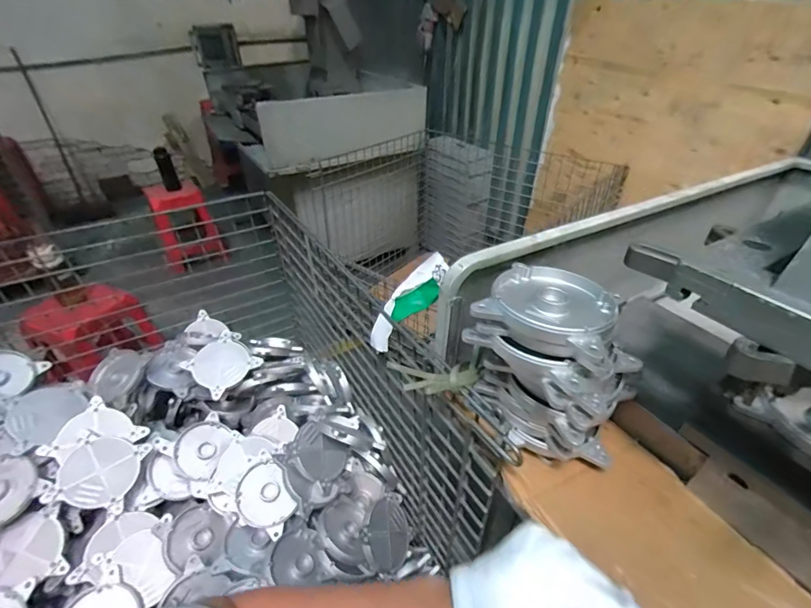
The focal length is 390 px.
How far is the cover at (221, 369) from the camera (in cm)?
104.2
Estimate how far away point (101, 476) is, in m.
0.819
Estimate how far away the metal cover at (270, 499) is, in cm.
86.2
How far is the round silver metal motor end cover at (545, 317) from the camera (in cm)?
46.9
